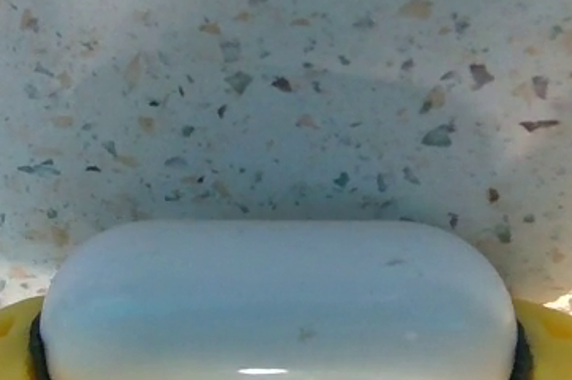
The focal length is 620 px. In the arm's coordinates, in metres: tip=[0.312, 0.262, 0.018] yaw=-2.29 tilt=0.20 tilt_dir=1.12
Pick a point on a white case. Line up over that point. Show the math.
White case: at (279, 341)
Where the gripper would land: (282, 337)
Error right in the image ≈ 0.003 m
Error up in the image ≈ 0.017 m
Image right, in the arm's axes = (cos(yaw), sin(yaw)) = (cos(-2.29), sin(-2.29)) = (-0.659, -0.752)
Image up, in the arm's axes = (-sin(yaw), cos(yaw)) = (0.752, -0.659)
Move = error right × image right + error up × image up = 0.003 × (-0.659, -0.752) + 0.017 × (0.752, -0.659) = (0.011, -0.013) m
Goal = tip + move = (0.312, 0.262) + (0.011, -0.013) = (0.323, 0.249) m
Distance to move = √(0.011² + (-0.013)²) = 0.017 m
Lined up before the move (within 0.02 m)? 0.017 < 0.02, so yes
